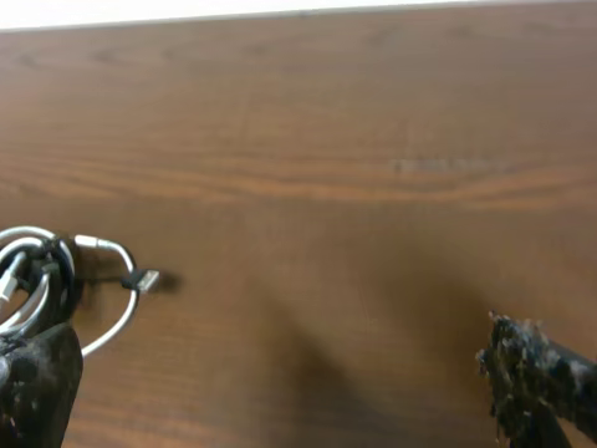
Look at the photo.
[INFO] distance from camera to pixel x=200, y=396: 203 mm
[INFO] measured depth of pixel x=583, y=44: 401 mm
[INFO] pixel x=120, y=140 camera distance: 358 mm
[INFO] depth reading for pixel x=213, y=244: 268 mm
